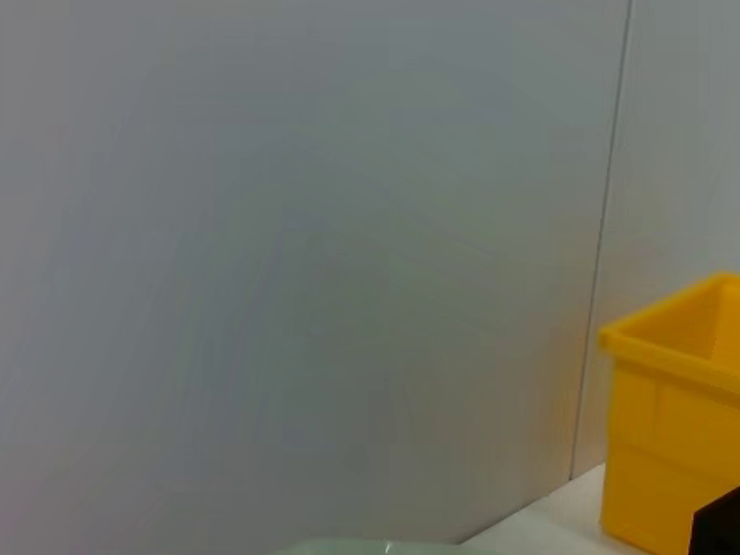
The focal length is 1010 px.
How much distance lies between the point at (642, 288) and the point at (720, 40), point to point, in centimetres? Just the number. 14.8
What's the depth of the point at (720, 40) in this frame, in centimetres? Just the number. 59.0
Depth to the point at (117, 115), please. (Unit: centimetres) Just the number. 32.6
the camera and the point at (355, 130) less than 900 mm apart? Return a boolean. true
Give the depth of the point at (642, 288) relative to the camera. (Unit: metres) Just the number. 0.601
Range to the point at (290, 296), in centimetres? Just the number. 39.9
